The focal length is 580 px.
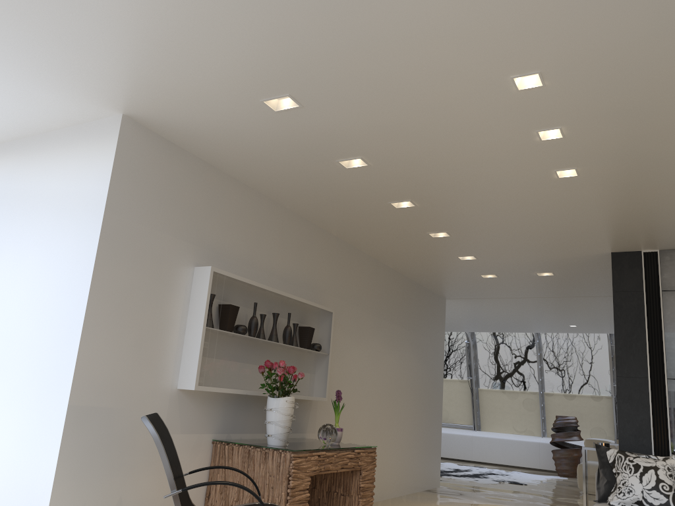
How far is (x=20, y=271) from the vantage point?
13.5 feet

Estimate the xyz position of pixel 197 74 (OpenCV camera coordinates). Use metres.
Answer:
(-0.82, -1.05, 3.43)

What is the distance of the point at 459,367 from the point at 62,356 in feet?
39.8

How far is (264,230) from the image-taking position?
17.5ft

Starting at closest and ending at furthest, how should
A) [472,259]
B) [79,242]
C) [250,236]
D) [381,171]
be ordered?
[79,242], [381,171], [250,236], [472,259]

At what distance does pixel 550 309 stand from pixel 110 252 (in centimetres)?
782

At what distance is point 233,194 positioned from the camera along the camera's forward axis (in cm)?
498

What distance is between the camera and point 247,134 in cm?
416

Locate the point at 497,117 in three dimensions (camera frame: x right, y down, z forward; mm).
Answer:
(995, -844, 3640)

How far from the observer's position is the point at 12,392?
3.81m

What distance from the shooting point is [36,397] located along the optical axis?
3673 mm

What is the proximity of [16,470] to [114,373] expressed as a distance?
786mm

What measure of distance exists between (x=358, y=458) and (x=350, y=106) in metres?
3.05

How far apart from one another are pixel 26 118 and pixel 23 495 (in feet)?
8.32

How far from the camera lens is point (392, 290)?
776cm

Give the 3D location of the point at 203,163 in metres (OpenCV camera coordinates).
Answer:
(-1.07, -0.71, 4.68)

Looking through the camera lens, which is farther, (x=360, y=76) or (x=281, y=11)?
(x=360, y=76)

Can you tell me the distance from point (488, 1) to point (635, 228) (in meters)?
3.64

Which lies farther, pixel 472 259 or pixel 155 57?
pixel 472 259

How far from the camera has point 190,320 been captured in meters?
4.40

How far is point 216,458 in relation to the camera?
4516mm

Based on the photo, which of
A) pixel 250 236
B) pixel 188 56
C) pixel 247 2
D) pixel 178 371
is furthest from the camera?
pixel 250 236

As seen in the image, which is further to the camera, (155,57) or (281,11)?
(155,57)
